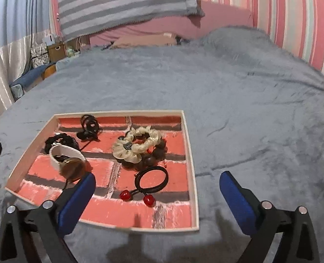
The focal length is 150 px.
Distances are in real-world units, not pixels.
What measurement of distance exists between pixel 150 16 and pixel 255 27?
117.1 cm

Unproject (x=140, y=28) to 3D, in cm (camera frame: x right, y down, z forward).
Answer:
(-23.3, -114.8, 139.4)

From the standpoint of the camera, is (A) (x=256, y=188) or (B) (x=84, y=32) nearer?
(A) (x=256, y=188)

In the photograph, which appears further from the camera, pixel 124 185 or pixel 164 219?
pixel 124 185

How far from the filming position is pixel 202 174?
0.236 metres

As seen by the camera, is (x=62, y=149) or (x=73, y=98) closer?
(x=62, y=149)

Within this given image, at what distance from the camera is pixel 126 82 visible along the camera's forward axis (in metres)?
0.542

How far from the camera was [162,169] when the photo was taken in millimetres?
241

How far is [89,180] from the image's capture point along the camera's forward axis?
0.318ft

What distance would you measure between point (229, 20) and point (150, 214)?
6.265ft

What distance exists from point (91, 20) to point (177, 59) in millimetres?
1365

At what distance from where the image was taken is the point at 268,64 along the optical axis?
48.7 cm

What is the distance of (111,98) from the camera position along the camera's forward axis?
440mm

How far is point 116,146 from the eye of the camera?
250 millimetres

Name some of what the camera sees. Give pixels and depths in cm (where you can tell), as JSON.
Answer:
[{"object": "cream scrunchie", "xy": [139, 141]}, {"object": "brown bead bracelet", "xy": [156, 157]}, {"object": "cherry hair tie", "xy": [151, 183]}, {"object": "bed", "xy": [242, 102], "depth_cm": 40.3}]

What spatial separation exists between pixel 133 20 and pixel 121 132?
1.602 meters

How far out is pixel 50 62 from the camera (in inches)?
57.54

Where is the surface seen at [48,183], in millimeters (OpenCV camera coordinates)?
(-204, 95, 208)
